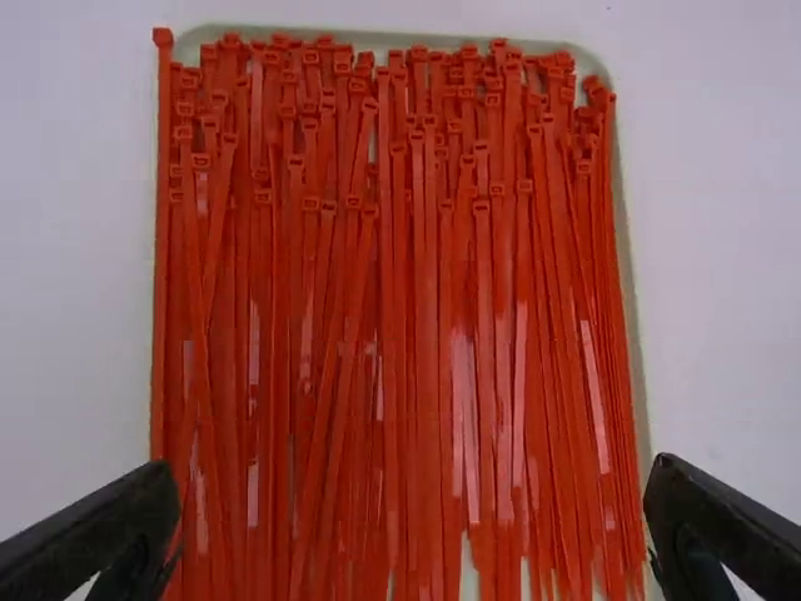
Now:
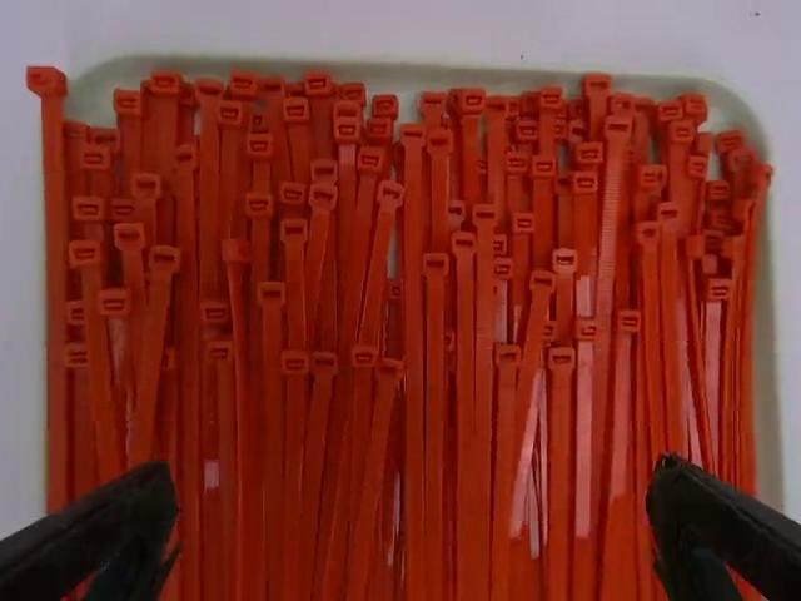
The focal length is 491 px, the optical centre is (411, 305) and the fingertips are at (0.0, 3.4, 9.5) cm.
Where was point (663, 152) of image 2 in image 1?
[546, 87]
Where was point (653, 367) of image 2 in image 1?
[543, 215]
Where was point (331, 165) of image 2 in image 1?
[332, 91]
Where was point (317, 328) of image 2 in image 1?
[324, 186]
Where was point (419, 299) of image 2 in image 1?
[388, 170]
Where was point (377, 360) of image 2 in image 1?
[361, 204]
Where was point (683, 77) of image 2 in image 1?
[558, 42]
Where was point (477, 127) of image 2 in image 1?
[424, 70]
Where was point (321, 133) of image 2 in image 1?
[326, 72]
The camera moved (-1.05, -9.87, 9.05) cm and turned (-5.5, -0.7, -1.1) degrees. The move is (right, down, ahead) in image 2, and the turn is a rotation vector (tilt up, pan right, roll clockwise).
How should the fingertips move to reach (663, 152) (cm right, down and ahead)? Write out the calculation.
Same point in image 1: (546, 87)
Lens distortion: small
With the camera's turn undone = (546, 87) rotated by (5.5, 0.7, 1.1) degrees = (564, 30)
Shift in y = 30 − 152 = -122 px
Pixels from centre = 30 − 305 = -275 px
Depth = (focal length × move down − pixels from centre × move ahead) / shift = (491 × (-9.87) − (-275) × 9.05) / (-122) = (-4846.17 − (-2488.75)) / (-122) = -2357.42 / (-122) = 19.3 cm
Right of the camera ≈ 10.1 cm
Down from the camera ≈ -6.1 cm
Offset = (right, down, depth) − fingertips = (10.1, -6.1, 19.3) − (0.0, 3.4, 9.5) = (10.1, -9.5, 9.8) cm
Between the fingers? no
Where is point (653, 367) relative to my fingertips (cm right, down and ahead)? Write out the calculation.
Same point in image 1: (543, 215)
Lens distortion: small
With the camera's turn undone = (543, 215) rotated by (5.5, 0.7, 1.1) degrees = (555, 168)
Shift in y = 168 − 367 = -199 px
Pixels from centre = 168 − 305 = -137 px
Depth = (focal length × move down − pixels from centre × move ahead) / shift = (491 × (-9.87) − (-137) × 9.05) / (-199) = (-4846.17 − (-1239.85)) / (-199) = -3606.32 / (-199) = 18.1 cm
Right of the camera = (x − centre x) × depth / focal length = (653 − 411) × 18.1 / 491 = 8.9 cm
Down from the camera = (y − centre y) × depth / focal length = (367 − 305) × 18.1 / 491 = 2.3 cm
Offset = (right, down, depth) − fingertips = (8.9, 2.3, 18.1) − (0.0, 3.4, 9.5) = (8.9, -1.1, 8.6) cm
Between the fingers? no
